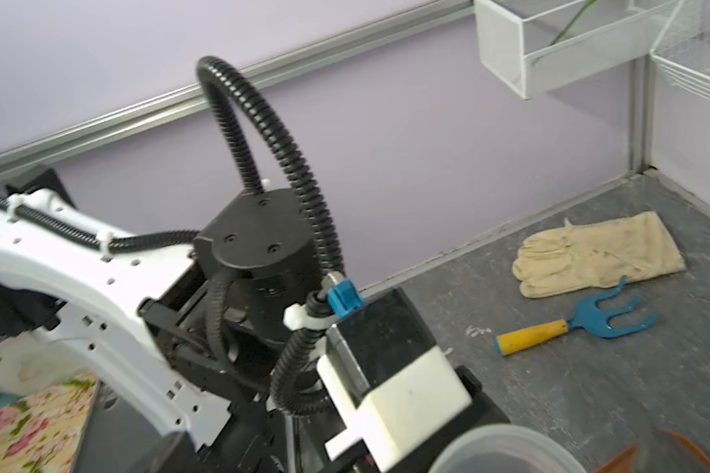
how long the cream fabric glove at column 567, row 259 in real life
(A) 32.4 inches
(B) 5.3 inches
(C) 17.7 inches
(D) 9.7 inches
D
